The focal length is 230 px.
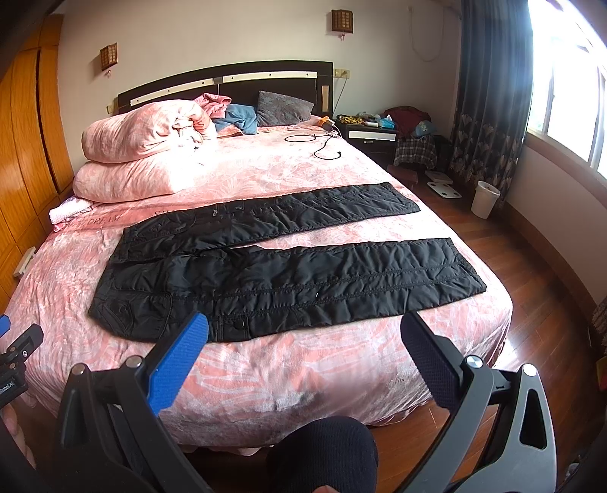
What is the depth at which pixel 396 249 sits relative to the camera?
52.3 centimetres

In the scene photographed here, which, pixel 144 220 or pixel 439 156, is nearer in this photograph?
pixel 144 220

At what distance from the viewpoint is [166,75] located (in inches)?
50.63

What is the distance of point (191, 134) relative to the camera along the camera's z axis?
87.9 centimetres

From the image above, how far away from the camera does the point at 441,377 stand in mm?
70

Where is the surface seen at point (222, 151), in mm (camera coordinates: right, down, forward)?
(-447, -528, 1138)

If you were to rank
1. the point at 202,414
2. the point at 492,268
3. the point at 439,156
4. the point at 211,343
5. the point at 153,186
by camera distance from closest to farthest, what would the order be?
the point at 202,414
the point at 211,343
the point at 153,186
the point at 492,268
the point at 439,156

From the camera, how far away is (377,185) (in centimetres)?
81.1

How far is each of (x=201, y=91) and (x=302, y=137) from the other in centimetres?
104.7

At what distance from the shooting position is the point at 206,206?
67.4 cm

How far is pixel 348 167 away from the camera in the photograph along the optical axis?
96.1cm

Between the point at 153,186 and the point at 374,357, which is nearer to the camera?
the point at 374,357

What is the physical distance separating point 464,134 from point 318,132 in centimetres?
172.8

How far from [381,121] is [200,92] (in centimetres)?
156.5

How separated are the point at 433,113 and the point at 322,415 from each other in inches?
110.10

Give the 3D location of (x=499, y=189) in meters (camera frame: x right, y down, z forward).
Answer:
(1.819, -0.550, 1.556)

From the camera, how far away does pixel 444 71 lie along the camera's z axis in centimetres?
165.3
